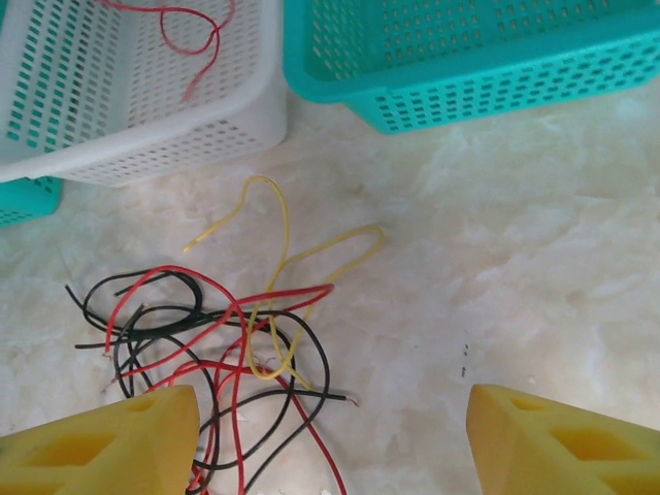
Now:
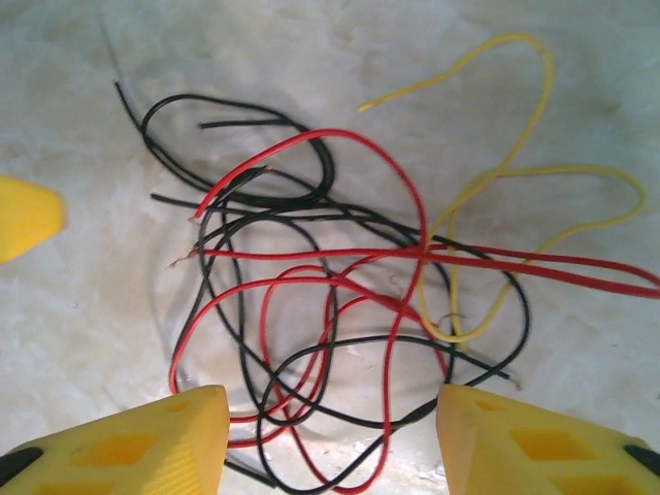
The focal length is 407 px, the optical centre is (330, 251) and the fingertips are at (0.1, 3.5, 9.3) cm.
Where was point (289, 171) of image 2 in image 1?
[175, 304]
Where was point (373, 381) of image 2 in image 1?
[258, 436]
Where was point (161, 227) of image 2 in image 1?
[105, 372]
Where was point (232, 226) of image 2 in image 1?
[140, 352]
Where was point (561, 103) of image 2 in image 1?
[326, 198]
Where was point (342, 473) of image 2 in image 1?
out of view
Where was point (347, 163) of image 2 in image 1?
[209, 286]
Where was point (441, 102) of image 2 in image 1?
[257, 225]
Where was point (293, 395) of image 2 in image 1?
[203, 467]
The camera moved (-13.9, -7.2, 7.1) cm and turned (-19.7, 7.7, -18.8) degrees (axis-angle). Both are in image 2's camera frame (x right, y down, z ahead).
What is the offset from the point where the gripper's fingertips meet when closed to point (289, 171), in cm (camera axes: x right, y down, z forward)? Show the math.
Match in image 1: (175, 304)
Lens distortion: small
Without the rotation = (175, 304) rotated by (19.7, -7.7, 18.8) degrees = (116, 95)
Parallax in x = 116 - 289 = -173 px
Pixels from centre = 116 - 330 = -214 px
Depth = (focal length · move right - pixels from centre · move ahead) / parallax = (407 · (-13.9) - (-214) · 7.1) / (-173) = (-5657.3 - (-1519.4)) / (-173) = -4137.9 / (-173) = 23.9 cm
Right of the camera = (x - centre x) · depth / focal length = (289 - 330) · 23.9 / 407 = -2.4 cm
Down from the camera = (y - centre y) · depth / focal length = (171 - 251) · 23.9 / 407 = -4.7 cm
Offset = (right, down, depth) - fingertips = (-2.4, -4.7, 23.9) - (0.1, 3.5, 9.3) = (-2.5, -8.2, 14.6) cm
Would the fingertips close on that exact spot? no
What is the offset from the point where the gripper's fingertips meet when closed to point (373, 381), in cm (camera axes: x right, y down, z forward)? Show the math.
Match in image 1: (258, 436)
Lens distortion: small
Without the rotation = (258, 436) rotated by (19.7, -7.7, 18.8) degrees = (176, 251)
Parallax in x = 176 - 373 = -197 px
Pixels from centre = 176 - 330 = -154 px
Depth = (focal length · move right - pixels from centre · move ahead) / parallax = (407 · (-13.9) - (-154) · 7.1) / (-197) = (-5657.3 - (-1093.4)) / (-197) = -4563.9 / (-197) = 23.2 cm
Right of the camera = (x - centre x) · depth / focal length = (373 - 330) · 23.2 / 407 = 2.5 cm
Down from the camera = (y - centre y) · depth / focal length = (381 - 251) · 23.2 / 407 = 7.4 cm
Offset = (right, down, depth) - fingertips = (2.5, 7.4, 23.2) - (0.1, 3.5, 9.3) = (2.4, 3.9, 13.9) cm
Would the fingertips close on that exact spot? no
